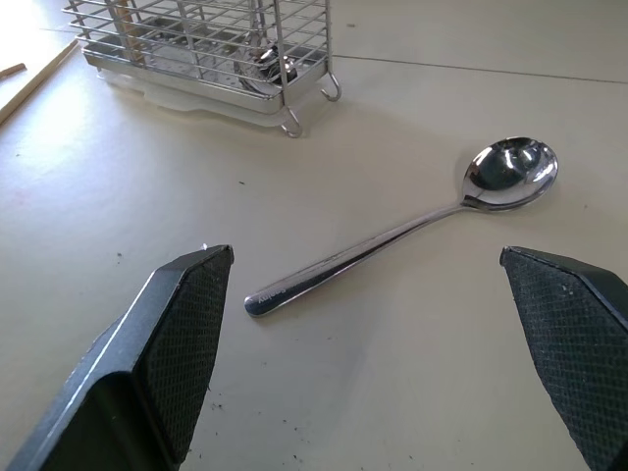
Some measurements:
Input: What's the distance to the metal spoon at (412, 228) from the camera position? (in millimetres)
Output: Roughly 189 millimetres from the viewpoint.
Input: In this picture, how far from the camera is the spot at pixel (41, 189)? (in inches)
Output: The depth is 9.4 inches.
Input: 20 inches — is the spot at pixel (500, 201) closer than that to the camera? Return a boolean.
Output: True
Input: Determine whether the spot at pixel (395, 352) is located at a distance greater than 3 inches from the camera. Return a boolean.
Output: True
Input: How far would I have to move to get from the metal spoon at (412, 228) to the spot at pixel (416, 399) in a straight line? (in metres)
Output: approx 0.083 metres
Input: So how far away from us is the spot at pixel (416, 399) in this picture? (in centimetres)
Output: Maybe 13.5 centimetres.
